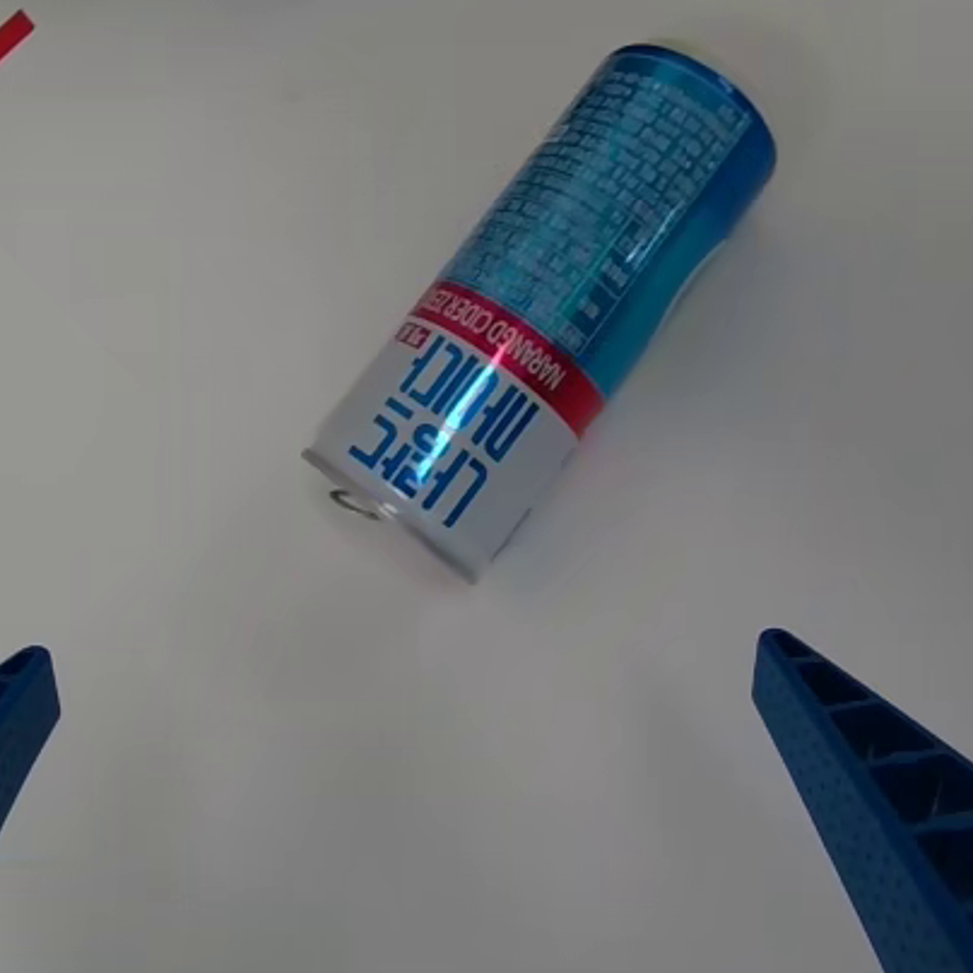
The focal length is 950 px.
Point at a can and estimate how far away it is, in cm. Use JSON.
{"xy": [547, 311], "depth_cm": 21.1}
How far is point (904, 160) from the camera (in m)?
0.248
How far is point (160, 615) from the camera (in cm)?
27.1
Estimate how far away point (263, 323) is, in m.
0.299
